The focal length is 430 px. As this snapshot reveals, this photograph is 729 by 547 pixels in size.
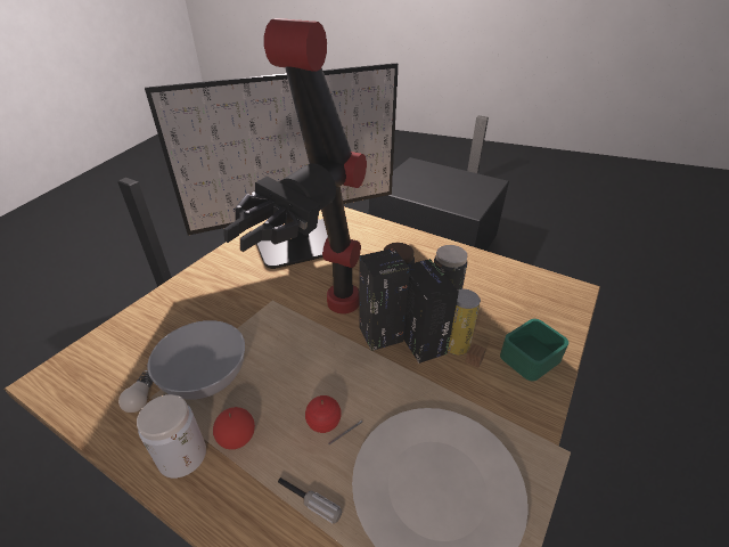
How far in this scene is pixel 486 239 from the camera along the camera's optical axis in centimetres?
221.5

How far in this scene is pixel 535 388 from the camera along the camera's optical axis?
0.798 meters

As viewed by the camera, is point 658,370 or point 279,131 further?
point 658,370

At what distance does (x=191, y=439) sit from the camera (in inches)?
25.02

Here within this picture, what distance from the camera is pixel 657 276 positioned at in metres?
2.153

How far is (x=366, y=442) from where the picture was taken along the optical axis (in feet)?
2.264

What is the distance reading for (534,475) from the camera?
2.193 feet

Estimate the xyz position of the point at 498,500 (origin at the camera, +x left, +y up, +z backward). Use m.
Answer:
(-0.195, -0.331, -0.630)

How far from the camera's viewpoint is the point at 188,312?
3.110 feet

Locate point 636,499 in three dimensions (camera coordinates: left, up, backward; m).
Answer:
(-0.820, -0.682, -1.304)

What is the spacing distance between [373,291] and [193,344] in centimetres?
37.0

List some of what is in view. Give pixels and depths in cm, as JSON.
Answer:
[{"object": "box", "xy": [383, 298], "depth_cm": 78.5}, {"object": "bowl", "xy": [197, 359], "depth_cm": 83.5}, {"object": "jar", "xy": [171, 435], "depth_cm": 60.1}, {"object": "bulb", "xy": [136, 394], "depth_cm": 73.3}]

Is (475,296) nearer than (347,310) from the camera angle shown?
Yes

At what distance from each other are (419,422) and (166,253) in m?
1.954

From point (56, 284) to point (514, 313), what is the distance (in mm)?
2129

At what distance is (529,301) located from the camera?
0.985 meters

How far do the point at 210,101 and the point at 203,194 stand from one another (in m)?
0.203

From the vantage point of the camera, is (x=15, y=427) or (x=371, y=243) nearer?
(x=371, y=243)
